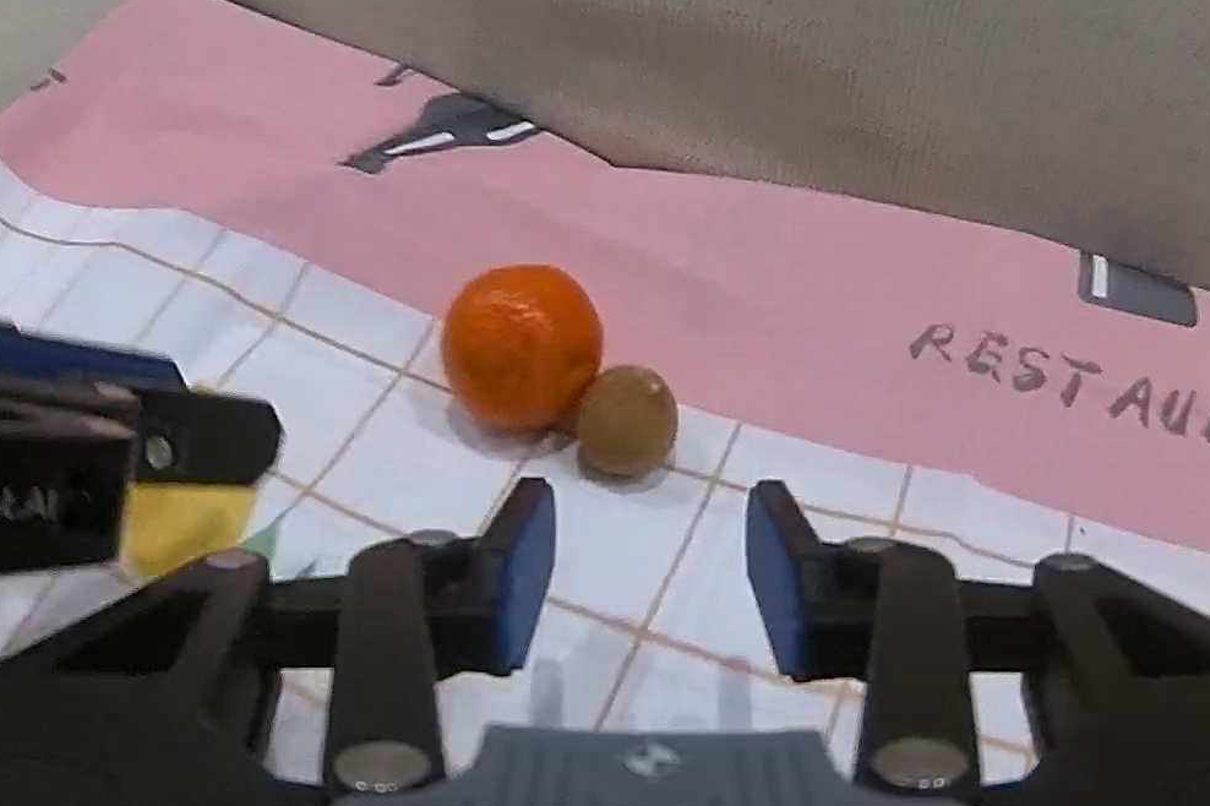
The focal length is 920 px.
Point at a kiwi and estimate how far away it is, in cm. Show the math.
Position in the image: (627, 421)
Edges: (626, 365), (626, 483)
Size in pixels = 483 - 365 = 118 px
Physical size ~ 3.1 cm
Distance from the camera = focal length * physical size / size in pixels = 920 * 3.1 / 118 = 24.2 cm
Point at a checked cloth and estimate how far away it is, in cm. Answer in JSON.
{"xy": [997, 524], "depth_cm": 22.5}
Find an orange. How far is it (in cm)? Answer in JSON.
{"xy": [521, 346], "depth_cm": 23.2}
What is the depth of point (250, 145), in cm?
34.1
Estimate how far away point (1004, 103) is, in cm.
30.3
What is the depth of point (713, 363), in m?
0.269
